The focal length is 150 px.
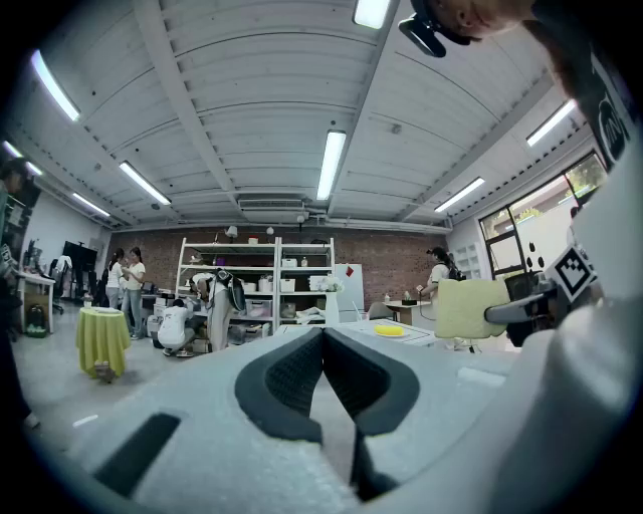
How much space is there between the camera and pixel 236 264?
3.104 meters

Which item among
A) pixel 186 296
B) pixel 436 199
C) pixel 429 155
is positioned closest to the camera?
pixel 429 155

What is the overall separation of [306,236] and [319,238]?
1.028 feet

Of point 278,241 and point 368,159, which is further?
point 278,241

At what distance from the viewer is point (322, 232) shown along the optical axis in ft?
11.904

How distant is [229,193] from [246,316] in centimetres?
214.8

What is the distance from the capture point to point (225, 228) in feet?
10.822

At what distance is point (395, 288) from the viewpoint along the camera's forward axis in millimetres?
3495

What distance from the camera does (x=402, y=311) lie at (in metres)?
2.244

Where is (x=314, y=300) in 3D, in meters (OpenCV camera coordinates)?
(-0.136, 0.980, 3.036)

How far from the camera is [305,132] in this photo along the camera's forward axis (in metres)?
1.633

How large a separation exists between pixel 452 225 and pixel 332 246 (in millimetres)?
4063

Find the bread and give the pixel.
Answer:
[470, 307]

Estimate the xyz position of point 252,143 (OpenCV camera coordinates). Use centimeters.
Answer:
(-94.4, -151.5, 170.7)

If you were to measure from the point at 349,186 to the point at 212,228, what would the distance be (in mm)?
3363

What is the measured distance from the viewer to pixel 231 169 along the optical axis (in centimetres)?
210.8

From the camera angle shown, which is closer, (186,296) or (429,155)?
(429,155)

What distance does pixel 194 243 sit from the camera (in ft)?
10.289
